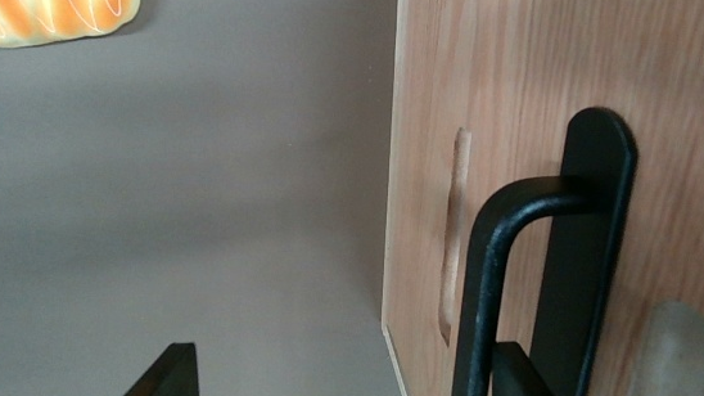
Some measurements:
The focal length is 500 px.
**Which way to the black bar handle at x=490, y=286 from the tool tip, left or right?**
Right, no doubt.

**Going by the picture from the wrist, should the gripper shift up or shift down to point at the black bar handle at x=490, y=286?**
Direction: up.

